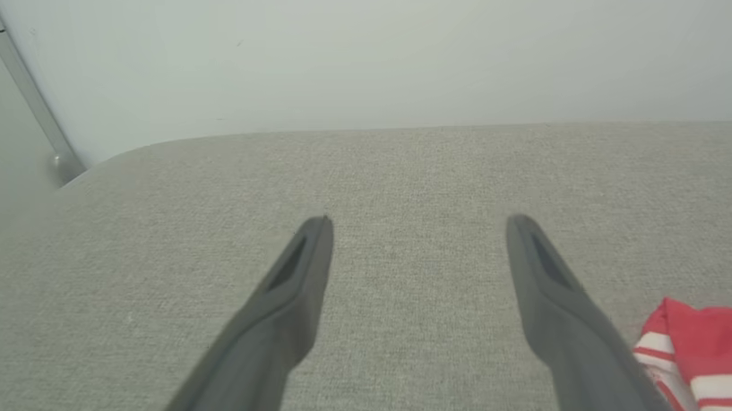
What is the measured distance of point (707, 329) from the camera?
165 mm

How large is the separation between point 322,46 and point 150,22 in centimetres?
24.7

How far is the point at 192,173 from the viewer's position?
41.6 cm

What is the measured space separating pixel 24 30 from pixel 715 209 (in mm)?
903

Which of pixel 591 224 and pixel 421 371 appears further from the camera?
pixel 591 224

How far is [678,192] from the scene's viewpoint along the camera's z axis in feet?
0.900

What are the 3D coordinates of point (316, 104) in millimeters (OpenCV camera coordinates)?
(-72, -152, 671)

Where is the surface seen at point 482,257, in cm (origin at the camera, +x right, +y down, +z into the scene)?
(6.9, 3.1, 25.5)

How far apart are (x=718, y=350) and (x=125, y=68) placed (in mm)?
793

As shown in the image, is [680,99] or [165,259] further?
[680,99]

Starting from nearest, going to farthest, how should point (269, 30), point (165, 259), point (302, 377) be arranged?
point (302, 377) → point (165, 259) → point (269, 30)

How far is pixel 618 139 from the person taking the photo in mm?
354

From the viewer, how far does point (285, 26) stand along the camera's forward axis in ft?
2.009

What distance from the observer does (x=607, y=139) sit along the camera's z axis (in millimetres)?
357

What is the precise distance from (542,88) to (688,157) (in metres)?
0.293

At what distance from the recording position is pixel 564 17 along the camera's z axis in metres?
0.519

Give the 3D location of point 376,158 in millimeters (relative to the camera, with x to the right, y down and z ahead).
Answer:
(10, -42, 390)

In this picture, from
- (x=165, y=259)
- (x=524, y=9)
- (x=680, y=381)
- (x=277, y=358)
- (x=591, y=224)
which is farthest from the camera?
(x=524, y=9)

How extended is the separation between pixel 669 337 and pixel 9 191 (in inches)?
34.54

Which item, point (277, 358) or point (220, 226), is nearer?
point (277, 358)

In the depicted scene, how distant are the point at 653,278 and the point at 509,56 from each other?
0.422m

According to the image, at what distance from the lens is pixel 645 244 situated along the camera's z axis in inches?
9.41

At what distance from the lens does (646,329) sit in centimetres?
18.4
